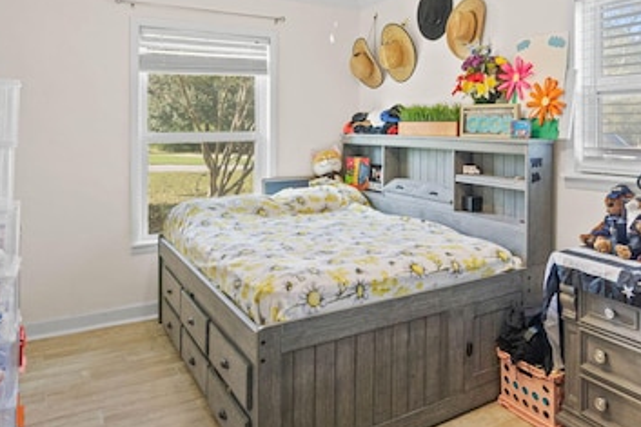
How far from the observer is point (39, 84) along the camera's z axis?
3.71 metres

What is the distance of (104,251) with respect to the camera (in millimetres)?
3988

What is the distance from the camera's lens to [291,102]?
14.6ft

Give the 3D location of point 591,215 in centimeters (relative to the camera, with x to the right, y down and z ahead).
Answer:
(140, 1, 260)

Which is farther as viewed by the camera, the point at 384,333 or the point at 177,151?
the point at 177,151

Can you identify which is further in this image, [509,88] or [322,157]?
[322,157]

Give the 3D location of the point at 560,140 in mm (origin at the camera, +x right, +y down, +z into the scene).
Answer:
(1309, -396, 2730)

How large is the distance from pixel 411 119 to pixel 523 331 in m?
1.69

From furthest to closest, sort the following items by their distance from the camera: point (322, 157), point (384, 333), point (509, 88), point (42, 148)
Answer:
point (322, 157) > point (42, 148) > point (509, 88) > point (384, 333)

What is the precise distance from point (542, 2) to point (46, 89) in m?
3.21

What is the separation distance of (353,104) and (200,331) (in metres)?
2.63

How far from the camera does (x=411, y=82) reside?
399cm

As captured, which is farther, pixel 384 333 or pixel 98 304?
pixel 98 304

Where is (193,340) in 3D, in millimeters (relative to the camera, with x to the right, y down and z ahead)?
(-659, 671, 2978)

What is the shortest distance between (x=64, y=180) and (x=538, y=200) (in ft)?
10.2

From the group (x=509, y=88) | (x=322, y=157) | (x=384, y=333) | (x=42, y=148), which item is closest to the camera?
(x=384, y=333)

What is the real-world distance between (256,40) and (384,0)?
43.0 inches

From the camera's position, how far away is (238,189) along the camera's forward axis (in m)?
4.50

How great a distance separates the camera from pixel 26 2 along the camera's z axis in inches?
143

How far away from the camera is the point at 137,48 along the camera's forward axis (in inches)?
155

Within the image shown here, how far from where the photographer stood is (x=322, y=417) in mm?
2209

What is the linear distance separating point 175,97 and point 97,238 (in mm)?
1180

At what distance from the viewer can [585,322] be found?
215cm
